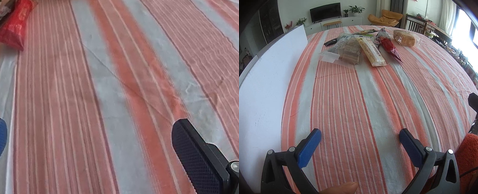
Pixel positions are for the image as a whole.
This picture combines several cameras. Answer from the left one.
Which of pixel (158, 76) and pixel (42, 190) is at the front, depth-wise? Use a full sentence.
Of pixel (158, 76) and pixel (42, 190), nearest the camera position is pixel (42, 190).
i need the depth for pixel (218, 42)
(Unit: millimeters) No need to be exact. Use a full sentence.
Pixel (218, 42) sits 266 mm from the camera.
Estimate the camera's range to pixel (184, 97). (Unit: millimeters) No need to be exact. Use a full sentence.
Pixel (184, 97) sits 216 mm from the camera.
